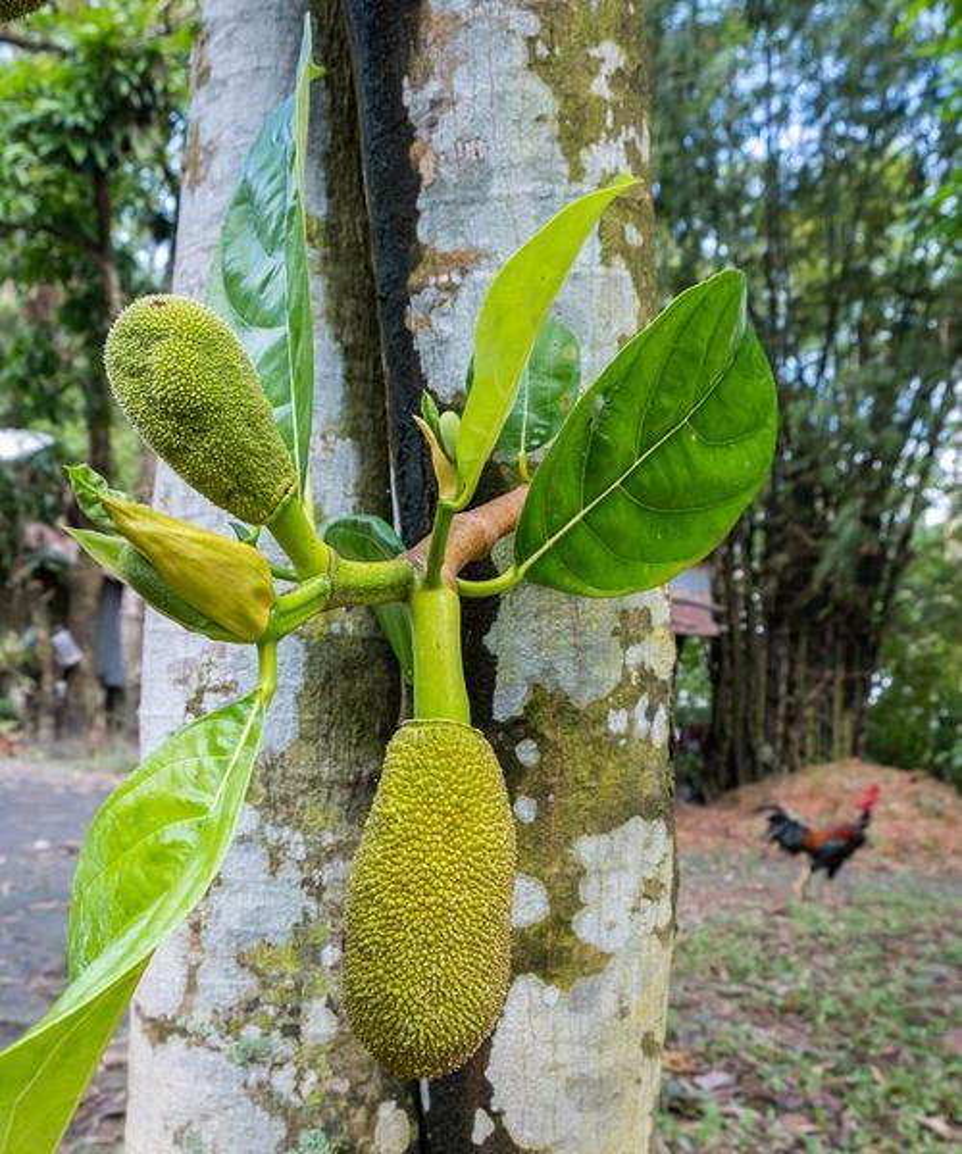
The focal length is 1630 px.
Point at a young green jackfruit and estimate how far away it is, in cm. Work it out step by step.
Location: (430, 903)
Endpoints: (414, 1076), (449, 722)
Size in the image = sqrt((449 - 414)^2 + (1076 - 722)^2) = 356 px
Actual size ≈ 10.9 cm
Depth = focal length * actual size / size in the image = 1630 * 10.9 / 356 = 49.9 cm
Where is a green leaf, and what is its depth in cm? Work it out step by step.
Location: (274, 268)
Endpoints: (301, 491), (304, 18)
Size in the image = sqrt((304 - 301)^2 + (491 - 18)^2) = 473 px
Actual size ≈ 17.8 cm
Depth = focal length * actual size / size in the image = 1630 * 17.8 / 473 = 61.3 cm
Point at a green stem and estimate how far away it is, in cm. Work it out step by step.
Location: (437, 654)
Endpoints: (433, 587), (443, 718)
Size in the image = sqrt((443 - 433)^2 + (718 - 587)^2) = 131 px
Actual size ≈ 4.3 cm
Depth = focal length * actual size / size in the image = 1630 * 4.3 / 131 = 53.5 cm
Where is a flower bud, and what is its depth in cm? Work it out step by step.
Location: (201, 568)
Endpoints: (104, 497), (268, 616)
Size in the image = sqrt((268 - 104)^2 + (616 - 497)^2) = 203 px
Actual size ≈ 6.1 cm
Depth = focal length * actual size / size in the image = 1630 * 6.1 / 203 = 49.0 cm
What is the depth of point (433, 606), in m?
0.54
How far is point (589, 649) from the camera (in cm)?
64.8
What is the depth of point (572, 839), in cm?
63.9
